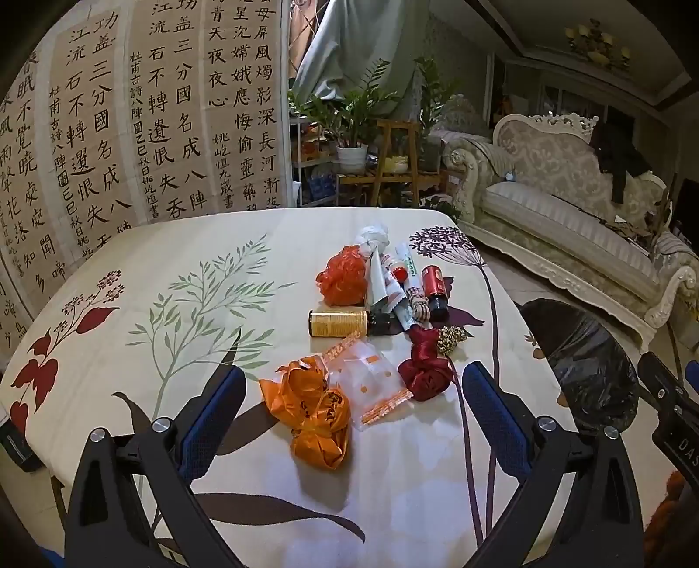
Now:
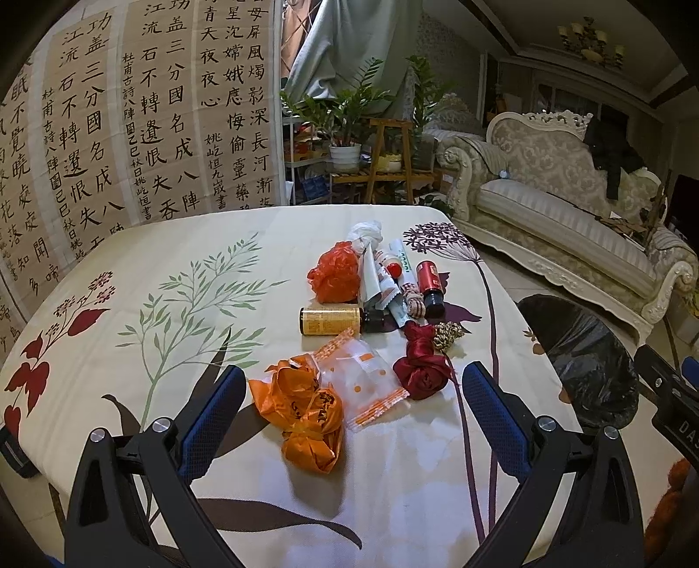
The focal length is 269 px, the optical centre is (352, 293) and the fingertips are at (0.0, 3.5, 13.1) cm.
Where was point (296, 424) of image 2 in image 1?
[306, 422]
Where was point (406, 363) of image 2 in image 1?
[410, 366]
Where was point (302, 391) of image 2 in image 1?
[311, 391]
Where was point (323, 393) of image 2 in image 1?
[332, 393]
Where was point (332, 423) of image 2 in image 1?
[340, 421]
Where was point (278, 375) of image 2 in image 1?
[289, 375]
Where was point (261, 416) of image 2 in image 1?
[270, 414]
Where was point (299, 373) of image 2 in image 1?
[308, 374]
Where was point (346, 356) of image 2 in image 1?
[353, 357]
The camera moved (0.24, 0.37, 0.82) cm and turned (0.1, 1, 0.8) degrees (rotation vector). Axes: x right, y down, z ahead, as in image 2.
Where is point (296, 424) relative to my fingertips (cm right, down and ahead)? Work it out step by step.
Same point in image 1: (306, 422)
Lens distortion: too large to triangulate
Estimated depth ~ 13.7 cm
Right of the camera ~ -3.2 cm
Down from the camera ~ 7.4 cm
Offset = (right, down, depth) - fingertips = (-3.2, 7.4, 13.7) - (0.0, 3.5, 13.1) = (-3.2, 3.9, 0.6) cm
Between the fingers? no
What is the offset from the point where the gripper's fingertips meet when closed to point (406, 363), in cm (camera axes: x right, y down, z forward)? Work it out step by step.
Same point in image 1: (410, 366)
Lens distortion: small
Corrected for the turn = (410, 366) rotated by (-0.1, -1, -0.8) degrees = (406, 365)
Shift in y = 365 - 363 = 2 px, too small to triangulate
Estimated depth ~ 19.2 cm
Right of the camera ~ 4.0 cm
Down from the camera ~ 5.2 cm
Offset = (right, down, depth) - fingertips = (4.0, 5.2, 19.2) - (0.0, 3.5, 13.1) = (4.0, 1.7, 6.1) cm
Between the fingers? no
